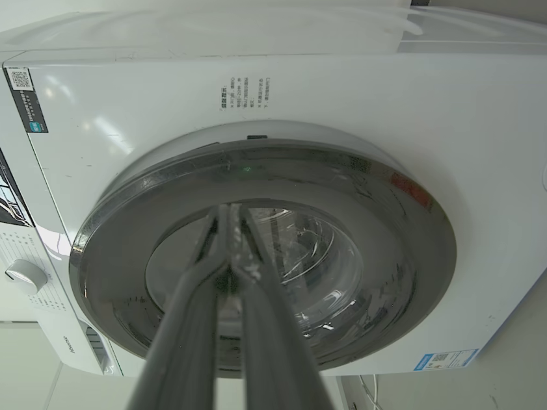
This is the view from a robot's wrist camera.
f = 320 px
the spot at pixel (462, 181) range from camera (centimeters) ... 41.9
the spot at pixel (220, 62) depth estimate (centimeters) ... 28.9
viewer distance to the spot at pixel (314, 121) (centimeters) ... 33.6
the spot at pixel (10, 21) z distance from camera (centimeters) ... 69.4
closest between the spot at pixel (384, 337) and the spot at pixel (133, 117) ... spot at pixel (133, 117)
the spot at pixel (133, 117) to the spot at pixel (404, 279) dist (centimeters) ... 38.9
